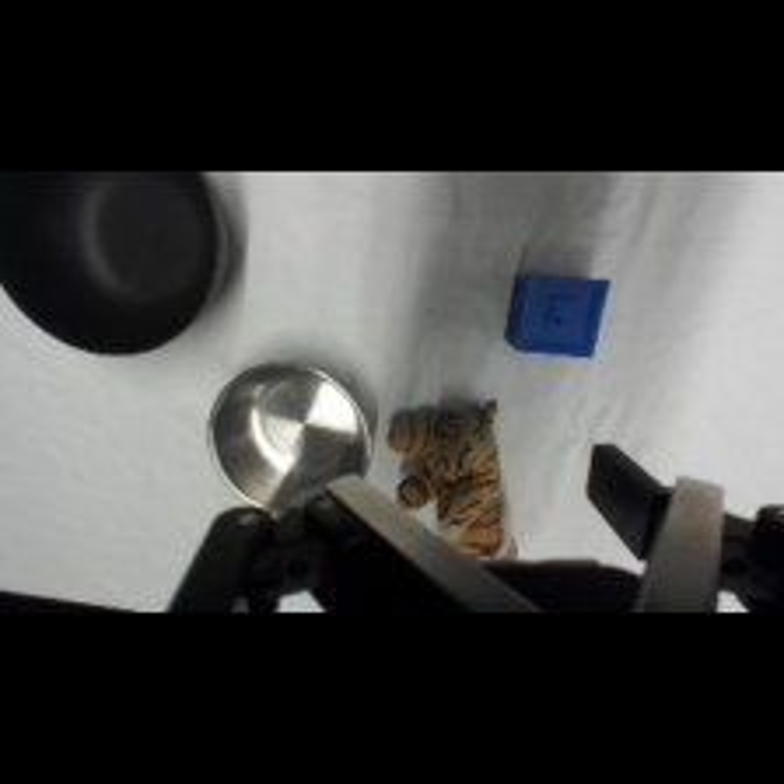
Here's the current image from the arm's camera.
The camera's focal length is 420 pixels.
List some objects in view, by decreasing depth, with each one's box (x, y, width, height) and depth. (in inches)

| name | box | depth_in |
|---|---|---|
| silver metal bowl | [210, 364, 161, 147] | 15.5 |
| black bowl | [0, 172, 228, 182] | 14.3 |
| tiger plush toy | [388, 402, 130, 158] | 13.5 |
| blue toy block | [508, 276, 101, 81] | 11.9 |

